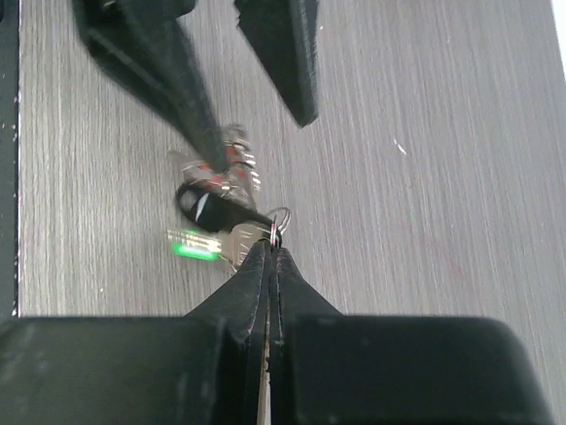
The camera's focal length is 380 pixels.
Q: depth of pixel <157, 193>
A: 327 mm
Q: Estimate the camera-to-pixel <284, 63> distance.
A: 188 mm
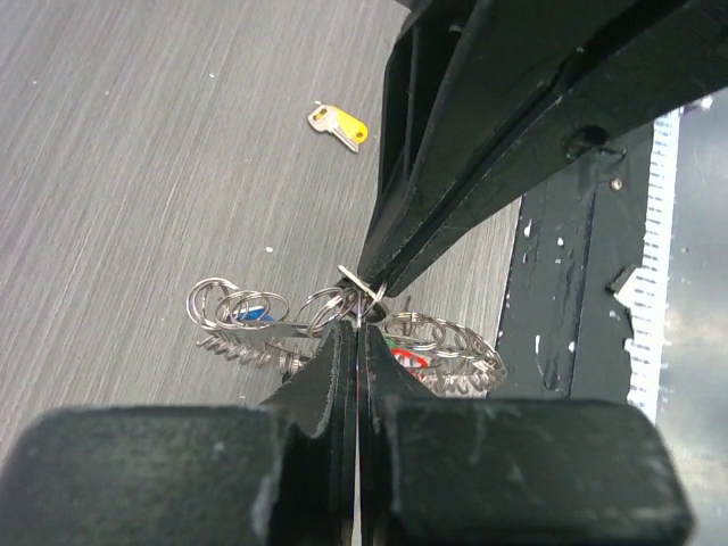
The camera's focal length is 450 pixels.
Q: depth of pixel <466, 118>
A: 102 mm
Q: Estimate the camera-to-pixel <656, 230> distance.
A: 371 mm
